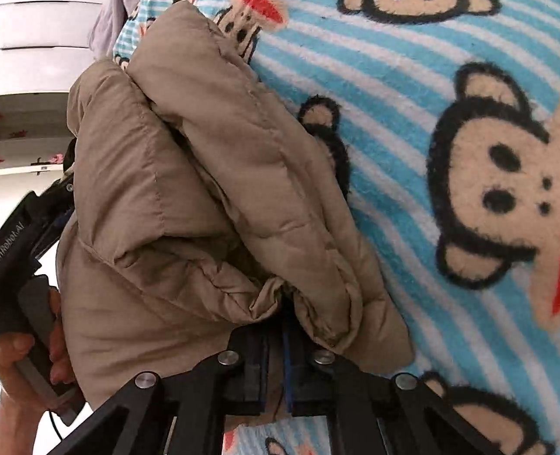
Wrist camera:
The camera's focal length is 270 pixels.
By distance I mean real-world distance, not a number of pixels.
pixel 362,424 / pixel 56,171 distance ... 101 inches
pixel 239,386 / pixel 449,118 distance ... 5 inches
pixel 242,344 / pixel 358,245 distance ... 2 inches
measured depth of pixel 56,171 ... 65 inches
